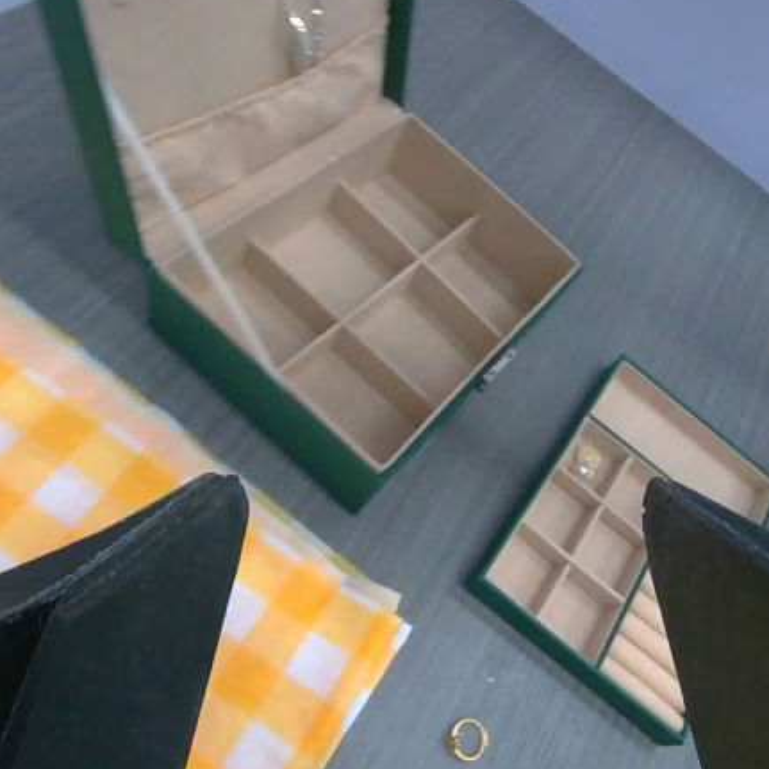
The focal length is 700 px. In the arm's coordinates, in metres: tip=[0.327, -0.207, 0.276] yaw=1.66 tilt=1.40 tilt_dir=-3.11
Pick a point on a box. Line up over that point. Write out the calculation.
Box: at (420, 332)
Going straight down, the gripper lands at: (287, 673)
Offset right in the picture ≈ 0.065 m
Offset up in the picture ≈ 0.226 m
Picture right, in the arm's axes = (cos(yaw), sin(yaw)) = (cos(1.66), sin(1.66)) = (-0.089, 0.996)
Picture up, in the arm's axes = (-sin(yaw), cos(yaw)) = (-0.996, -0.089)
Move = offset right × picture right + offset up × picture up = 0.065 × (-0.089, 0.996) + 0.226 × (-0.996, -0.089) = (-0.231, 0.045) m
New position = tip + move = (0.327, -0.207) + (-0.231, 0.045) = (0.096, -0.162) m
Distance to move = √((-0.231)² + 0.045²) = 0.235 m
Lined up to begin with (within 0.02 m)? 0.235 ≥ 0.02, so no
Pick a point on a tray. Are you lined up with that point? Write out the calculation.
Tray: at (677, 430)
Going straight down, the gripper lands at: (287, 673)
Offset right in the picture ≈ 0.271 m
Offset up in the picture ≈ 0.187 m
Picture right, in the arm's axes = (cos(yaw), sin(yaw)) = (cos(1.66), sin(1.66)) = (-0.089, 0.996)
Picture up, in the arm's axes = (-sin(yaw), cos(yaw)) = (-0.996, -0.089)
Move = offset right × picture right + offset up × picture up = 0.271 × (-0.089, 0.996) + 0.187 × (-0.996, -0.089) = (-0.210, 0.253) m
New position = tip + move = (0.327, -0.207) + (-0.210, 0.253) = (0.117, 0.046) m
Distance to move = √((-0.210)² + 0.253²) = 0.329 m
Lined up (within 0.02 m)? 0.329 ≥ 0.02, so no
